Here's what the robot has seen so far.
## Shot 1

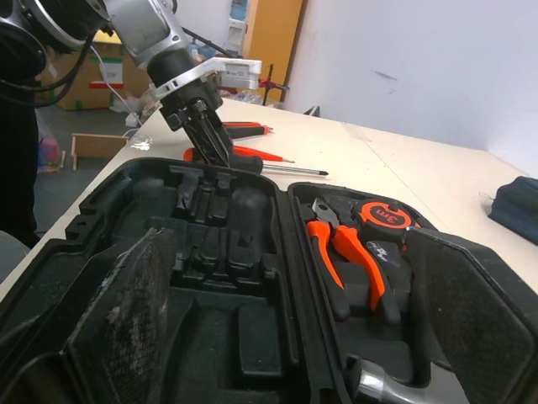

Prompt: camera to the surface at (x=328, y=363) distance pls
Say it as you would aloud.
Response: Sixteen centimetres

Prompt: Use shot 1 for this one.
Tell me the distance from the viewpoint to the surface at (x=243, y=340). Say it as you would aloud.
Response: Seventeen centimetres

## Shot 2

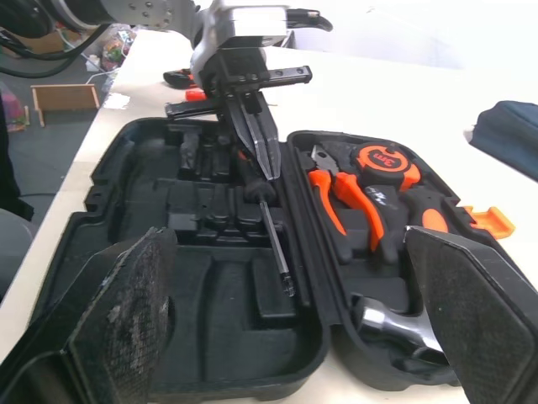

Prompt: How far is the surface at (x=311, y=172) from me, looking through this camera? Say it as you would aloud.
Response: Twenty-nine centimetres

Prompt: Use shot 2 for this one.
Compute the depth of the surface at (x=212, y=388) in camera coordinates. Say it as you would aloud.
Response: Fourteen centimetres

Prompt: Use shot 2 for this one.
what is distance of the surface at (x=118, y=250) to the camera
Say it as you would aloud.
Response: Seven centimetres

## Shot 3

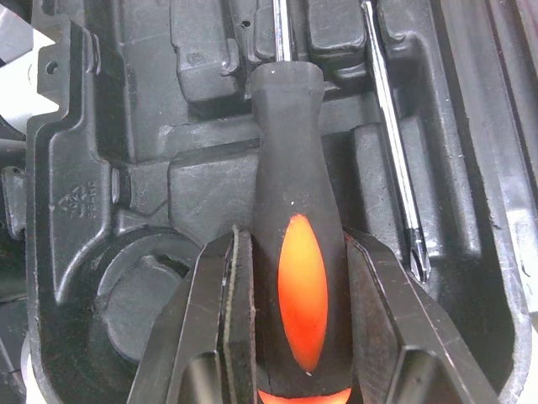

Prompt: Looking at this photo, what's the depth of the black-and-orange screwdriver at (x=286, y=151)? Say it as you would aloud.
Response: Nine centimetres

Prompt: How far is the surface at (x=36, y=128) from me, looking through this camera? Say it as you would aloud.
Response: Twelve centimetres

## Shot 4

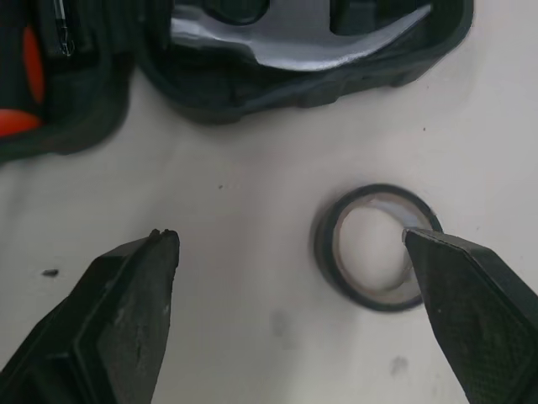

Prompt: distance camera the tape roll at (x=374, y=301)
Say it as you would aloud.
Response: Thirteen centimetres

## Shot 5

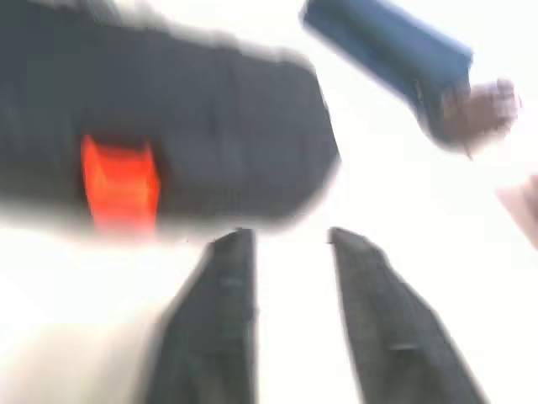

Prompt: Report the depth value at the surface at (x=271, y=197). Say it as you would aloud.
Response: Nineteen centimetres

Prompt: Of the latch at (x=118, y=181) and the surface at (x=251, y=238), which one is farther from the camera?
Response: The latch at (x=118, y=181)

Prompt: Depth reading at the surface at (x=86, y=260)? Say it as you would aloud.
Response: Sixteen centimetres

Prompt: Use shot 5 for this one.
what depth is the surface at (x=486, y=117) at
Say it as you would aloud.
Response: Thirty-four centimetres

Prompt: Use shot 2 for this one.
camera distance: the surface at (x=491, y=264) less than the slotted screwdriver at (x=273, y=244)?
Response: Yes

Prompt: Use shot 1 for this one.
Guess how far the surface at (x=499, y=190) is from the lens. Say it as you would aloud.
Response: Forty-five centimetres

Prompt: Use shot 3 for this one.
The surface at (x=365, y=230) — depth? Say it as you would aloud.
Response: Ten centimetres

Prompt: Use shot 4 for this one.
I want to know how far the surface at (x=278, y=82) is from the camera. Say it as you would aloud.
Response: Fourteen centimetres

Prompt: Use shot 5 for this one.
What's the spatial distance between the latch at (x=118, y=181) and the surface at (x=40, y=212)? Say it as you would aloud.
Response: Five centimetres

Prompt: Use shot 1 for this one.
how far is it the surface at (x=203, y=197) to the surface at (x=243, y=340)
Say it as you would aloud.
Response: Fifteen centimetres

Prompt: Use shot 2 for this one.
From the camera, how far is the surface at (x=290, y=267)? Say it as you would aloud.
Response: Twenty-one centimetres

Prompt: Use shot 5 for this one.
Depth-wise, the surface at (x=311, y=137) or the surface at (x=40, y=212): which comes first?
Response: The surface at (x=40, y=212)

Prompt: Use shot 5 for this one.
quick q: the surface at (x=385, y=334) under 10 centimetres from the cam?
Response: Yes

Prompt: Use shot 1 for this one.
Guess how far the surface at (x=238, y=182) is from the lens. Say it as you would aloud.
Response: Thirty-two centimetres

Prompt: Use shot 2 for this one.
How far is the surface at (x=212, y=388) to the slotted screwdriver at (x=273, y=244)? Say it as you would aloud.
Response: Nine centimetres

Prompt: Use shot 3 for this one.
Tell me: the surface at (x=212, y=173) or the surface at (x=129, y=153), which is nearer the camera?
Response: The surface at (x=212, y=173)

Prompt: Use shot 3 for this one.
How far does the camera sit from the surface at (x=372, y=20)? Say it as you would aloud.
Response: Eleven centimetres

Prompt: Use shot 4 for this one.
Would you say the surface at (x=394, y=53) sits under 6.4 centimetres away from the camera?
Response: No

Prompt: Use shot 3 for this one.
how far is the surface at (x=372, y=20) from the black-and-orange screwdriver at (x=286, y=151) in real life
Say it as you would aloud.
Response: Six centimetres

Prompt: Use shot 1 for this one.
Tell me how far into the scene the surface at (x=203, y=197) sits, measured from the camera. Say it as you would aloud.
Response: Twenty-nine centimetres

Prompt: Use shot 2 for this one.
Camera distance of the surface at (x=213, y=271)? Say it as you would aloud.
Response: Twenty centimetres

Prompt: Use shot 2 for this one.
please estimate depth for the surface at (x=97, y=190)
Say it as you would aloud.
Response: Twenty-two centimetres

